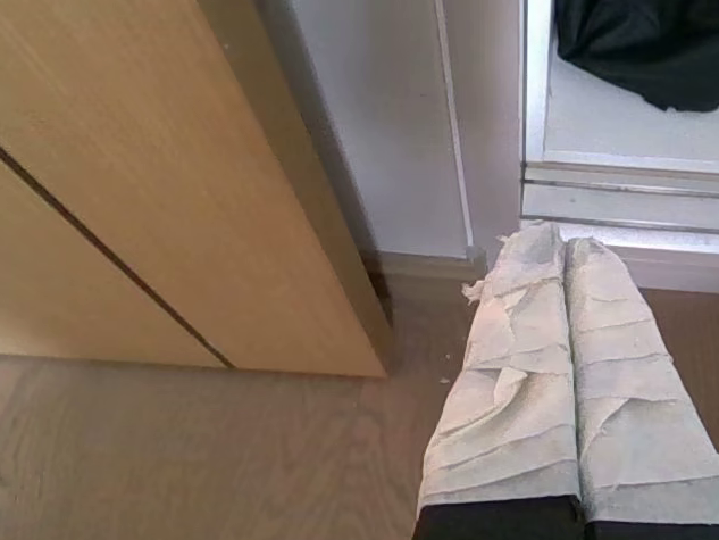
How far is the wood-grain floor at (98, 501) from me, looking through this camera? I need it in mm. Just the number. 752
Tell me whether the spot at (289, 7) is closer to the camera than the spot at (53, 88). No.
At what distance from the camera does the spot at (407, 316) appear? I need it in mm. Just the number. 779
